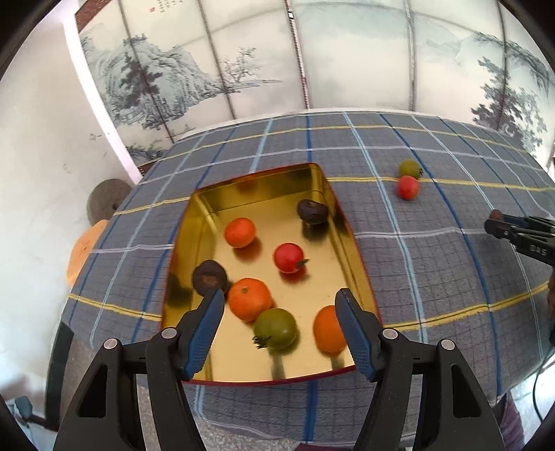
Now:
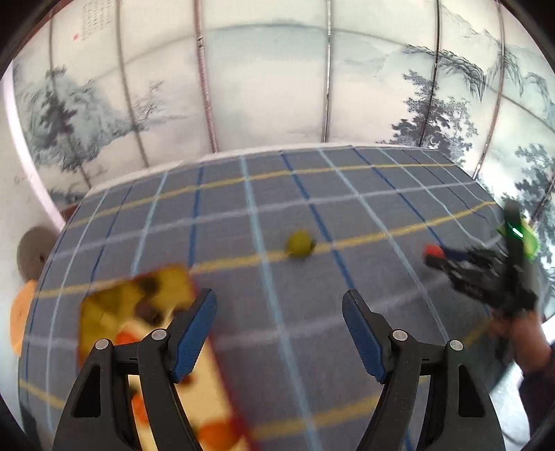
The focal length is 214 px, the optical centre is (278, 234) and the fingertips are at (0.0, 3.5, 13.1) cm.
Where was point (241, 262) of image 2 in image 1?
[359, 179]
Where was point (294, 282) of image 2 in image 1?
[405, 201]
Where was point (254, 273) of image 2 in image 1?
[371, 188]
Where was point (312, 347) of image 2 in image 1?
[425, 249]
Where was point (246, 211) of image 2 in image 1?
[356, 147]
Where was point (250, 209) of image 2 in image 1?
[360, 146]
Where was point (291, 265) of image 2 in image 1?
[401, 189]
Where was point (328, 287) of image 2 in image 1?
[434, 210]
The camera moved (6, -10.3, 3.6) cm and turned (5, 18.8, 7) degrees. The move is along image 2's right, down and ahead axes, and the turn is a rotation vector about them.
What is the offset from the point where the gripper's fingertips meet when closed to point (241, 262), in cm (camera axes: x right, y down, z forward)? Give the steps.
In image 1: (359, 179)
Lens distortion: too large to triangulate
Depth ≈ 29.8 cm
Right of the camera = (x - centre x) · depth / focal length = (241 - 278) · 29.8 / 214 = -5.2 cm
Down from the camera = (y - centre y) · depth / focal length = (262 - 234) · 29.8 / 214 = 3.9 cm
Offset = (right, down, depth) - fingertips = (-5.2, 3.9, 29.8) - (0.0, 3.5, 13.1) = (-5.2, 0.4, 16.7) cm
Between the fingers? no
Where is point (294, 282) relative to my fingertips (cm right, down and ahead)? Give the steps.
In image 1: (405, 201)
Lens distortion: too large to triangulate
Depth ≈ 27.3 cm
Right of the camera = (x - centre x) · depth / focal length = (294 - 278) · 27.3 / 214 = 2.0 cm
Down from the camera = (y - centre y) · depth / focal length = (282 - 234) · 27.3 / 214 = 6.1 cm
Offset = (right, down, depth) - fingertips = (2.0, 6.1, 27.3) - (0.0, 3.5, 13.1) = (2.0, 2.6, 14.2) cm
Between the fingers? no
